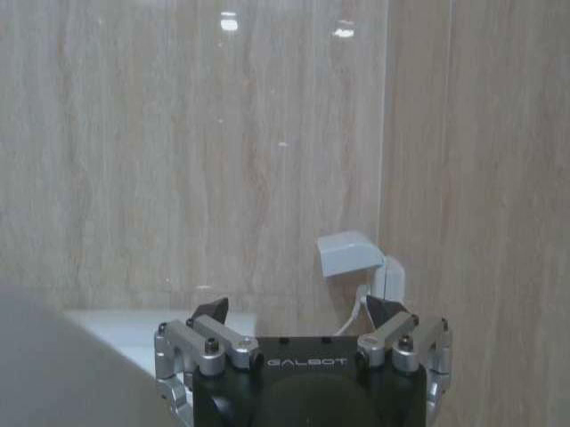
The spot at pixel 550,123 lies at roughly 233 millimetres from the camera.
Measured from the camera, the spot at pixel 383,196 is 590 millimetres away.
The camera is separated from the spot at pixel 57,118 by 601 millimetres.
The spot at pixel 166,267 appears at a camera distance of 618 millimetres.
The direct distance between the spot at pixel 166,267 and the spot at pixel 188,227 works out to 81 millimetres.
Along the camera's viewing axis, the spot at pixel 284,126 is 594 millimetres out.
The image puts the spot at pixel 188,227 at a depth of 612 millimetres.
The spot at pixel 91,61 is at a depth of 594 millimetres.
